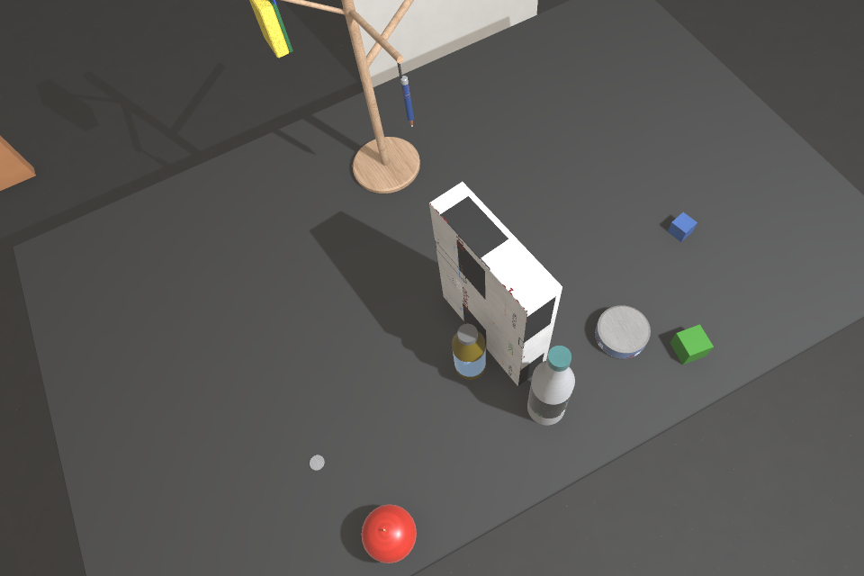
Operator: The spot at (375, 327) or the pen located at (407, 99): which one is nearer the camera?
1: the pen located at (407, 99)
2: the spot at (375, 327)
Robot: 1: the pen located at (407, 99)
Operator: How far does the bottle located at (551, 387) lie from the point of view of this shot?
1: 86.3 centimetres
2: 123.3 centimetres
Robot: 1: 86.3 centimetres
Operator: Given the spot at (20, 192) and the can located at (622, 331), return the one closer to the camera.
1: the can located at (622, 331)
2: the spot at (20, 192)
Robot: 1: the can located at (622, 331)
Operator: depth from camera for the spot at (398, 511)
1: 156.1 centimetres
2: 465.1 centimetres
3: 269.4 centimetres
4: 90.4 centimetres
Robot: 4: 90.4 centimetres
Operator: Say the depth of the block located at (682, 227).
1: 110.9 centimetres
2: 58.5 centimetres
3: 210.3 centimetres
Robot: 1: 110.9 centimetres
Operator: How far do you reckon the block located at (682, 227) is from the bottle located at (551, 387)?
1: 25.6 centimetres
2: 134.5 centimetres
3: 77.3 centimetres
4: 44.5 centimetres
Robot: 4: 44.5 centimetres
Operator: Which lies at the greater depth: the spot at (504, 375) or the spot at (779, 42)?
1: the spot at (779, 42)
2: the spot at (504, 375)
Robot: 1: the spot at (779, 42)
